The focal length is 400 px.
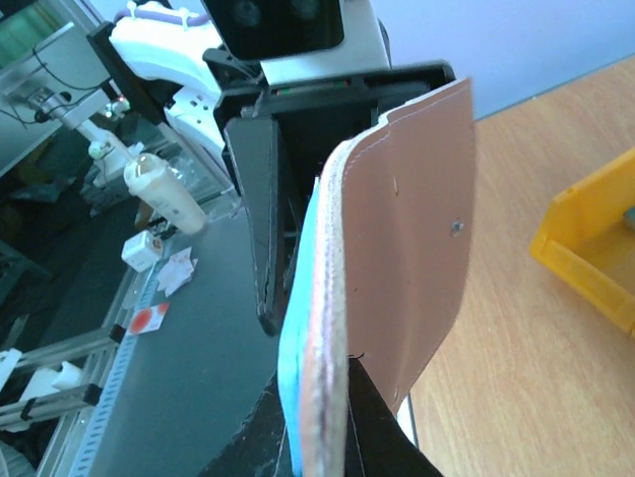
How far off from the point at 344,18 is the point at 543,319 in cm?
37.7

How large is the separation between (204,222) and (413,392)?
58.3 centimetres

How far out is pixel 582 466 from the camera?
1.030 ft

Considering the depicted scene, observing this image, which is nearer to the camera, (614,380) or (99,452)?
(614,380)

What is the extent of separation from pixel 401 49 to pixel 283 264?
2.048 ft

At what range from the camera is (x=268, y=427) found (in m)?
0.061

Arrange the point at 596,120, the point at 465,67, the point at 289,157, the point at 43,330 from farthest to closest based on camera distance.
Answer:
the point at 43,330 > the point at 465,67 > the point at 596,120 > the point at 289,157

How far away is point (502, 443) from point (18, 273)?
4.017 metres

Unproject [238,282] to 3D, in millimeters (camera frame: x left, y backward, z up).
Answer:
(133, -672, -73)

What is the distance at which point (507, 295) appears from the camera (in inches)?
17.13

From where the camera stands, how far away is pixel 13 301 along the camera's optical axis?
3298 millimetres

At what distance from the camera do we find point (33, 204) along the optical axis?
497.0cm

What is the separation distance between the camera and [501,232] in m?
0.490

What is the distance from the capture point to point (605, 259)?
0.406m

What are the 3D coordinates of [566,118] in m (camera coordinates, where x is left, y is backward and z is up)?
(-0.353, -0.561, 0.170)

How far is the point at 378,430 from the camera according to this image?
0.060 metres

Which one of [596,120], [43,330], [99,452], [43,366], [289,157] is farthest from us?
[43,330]

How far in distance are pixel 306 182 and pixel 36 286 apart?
408.9 centimetres

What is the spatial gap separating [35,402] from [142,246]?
0.322 m

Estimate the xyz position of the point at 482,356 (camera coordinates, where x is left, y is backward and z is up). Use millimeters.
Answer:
(-168, -406, -120)

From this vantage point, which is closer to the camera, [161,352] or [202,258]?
[161,352]

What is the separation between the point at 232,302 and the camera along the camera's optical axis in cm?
64.6

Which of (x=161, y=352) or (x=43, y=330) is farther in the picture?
(x=43, y=330)
